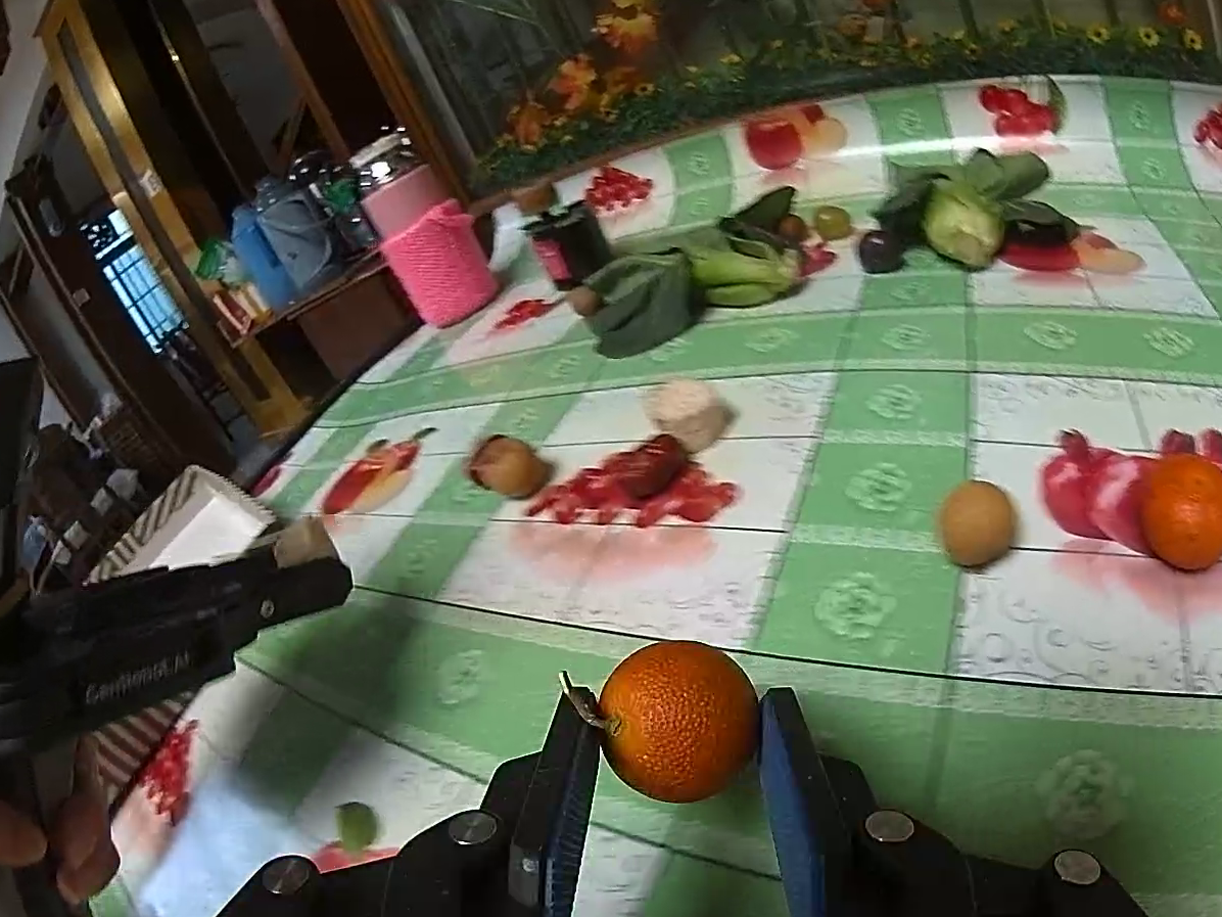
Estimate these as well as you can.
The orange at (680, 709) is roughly 2.8 cm across.
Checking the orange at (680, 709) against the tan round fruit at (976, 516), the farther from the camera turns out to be the tan round fruit.
